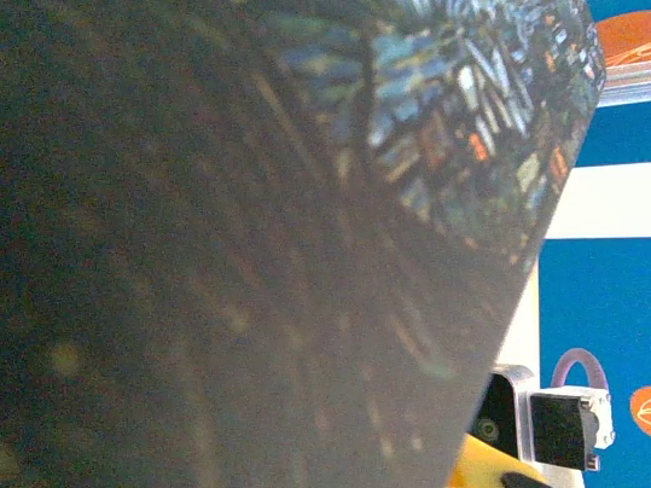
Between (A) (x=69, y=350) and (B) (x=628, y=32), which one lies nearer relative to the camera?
(A) (x=69, y=350)

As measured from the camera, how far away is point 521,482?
61 mm

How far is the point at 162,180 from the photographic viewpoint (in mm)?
47

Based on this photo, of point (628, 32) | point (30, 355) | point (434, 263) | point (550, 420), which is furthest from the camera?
point (628, 32)

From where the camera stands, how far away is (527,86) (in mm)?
84

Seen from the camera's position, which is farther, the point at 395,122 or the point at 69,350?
the point at 395,122

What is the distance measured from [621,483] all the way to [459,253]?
686mm

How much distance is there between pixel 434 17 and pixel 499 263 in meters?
0.04

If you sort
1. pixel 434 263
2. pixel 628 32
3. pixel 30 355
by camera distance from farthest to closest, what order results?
pixel 628 32, pixel 434 263, pixel 30 355

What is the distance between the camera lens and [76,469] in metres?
0.04

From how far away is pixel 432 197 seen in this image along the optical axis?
0.07 m

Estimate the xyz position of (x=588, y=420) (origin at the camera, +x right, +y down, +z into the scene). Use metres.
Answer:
(0.090, 0.061, 0.164)

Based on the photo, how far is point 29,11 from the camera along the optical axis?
1.65 inches

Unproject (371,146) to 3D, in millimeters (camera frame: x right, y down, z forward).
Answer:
(6, -13, 62)

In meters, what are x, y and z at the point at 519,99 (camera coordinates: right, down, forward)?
(0.033, -0.025, 0.082)

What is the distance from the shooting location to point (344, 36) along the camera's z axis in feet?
0.20

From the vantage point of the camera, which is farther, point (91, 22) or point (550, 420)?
point (550, 420)

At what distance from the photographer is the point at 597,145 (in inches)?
28.30

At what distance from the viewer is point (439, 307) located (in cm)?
6.3

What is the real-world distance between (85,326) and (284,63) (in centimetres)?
3.7

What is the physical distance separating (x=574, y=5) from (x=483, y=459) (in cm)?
9.0

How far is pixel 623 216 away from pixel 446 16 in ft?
2.37
